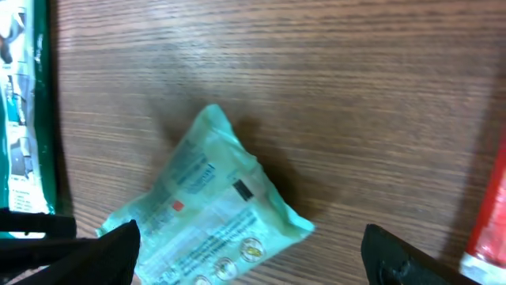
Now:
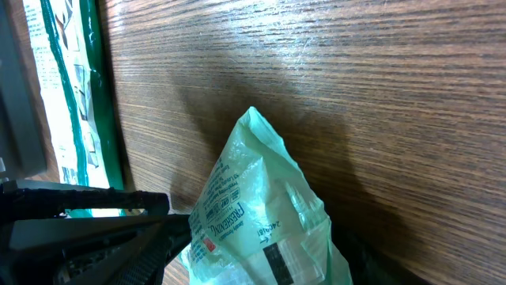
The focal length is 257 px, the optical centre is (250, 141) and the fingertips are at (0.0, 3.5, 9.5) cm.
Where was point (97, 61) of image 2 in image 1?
[43, 73]
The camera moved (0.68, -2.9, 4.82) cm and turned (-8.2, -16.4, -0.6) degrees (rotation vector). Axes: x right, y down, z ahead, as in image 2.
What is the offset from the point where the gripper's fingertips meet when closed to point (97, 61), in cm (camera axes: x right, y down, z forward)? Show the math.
Match in image 1: (43, 73)
Lens distortion: small
Corrected for the turn = (43, 73) rotated by (8.2, 16.4, 0.6) degrees = (139, 45)
Disparity in x = 139 - 97 = 42 px
Pixels from centre = 139 - 250 = -111 px
Depth = (focal length * move right - pixels from centre * move ahead) / disparity = (257 * 0.68 - (-111) * 4.82) / 42 = (174.76 - (-535.02)) / 42 = 709.78 / 42 = 16.9 cm
Right of the camera: about -10.2 cm
Down from the camera: about -5.4 cm
From the fingertips = (right, down, depth) - fingertips = (-10.2, -5.4, 16.9) - (0.0, 3.5, 9.5) = (-10.2, -8.9, 7.4) cm
Would closing now pinch that exact spot? no
